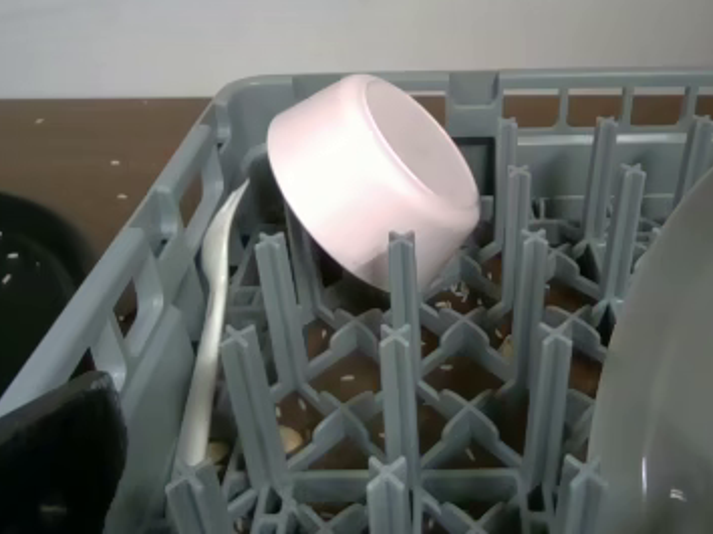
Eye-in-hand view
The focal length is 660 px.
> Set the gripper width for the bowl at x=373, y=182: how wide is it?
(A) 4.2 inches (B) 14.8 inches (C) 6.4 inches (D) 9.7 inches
(A)
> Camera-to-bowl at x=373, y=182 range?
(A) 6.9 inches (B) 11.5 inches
(B)
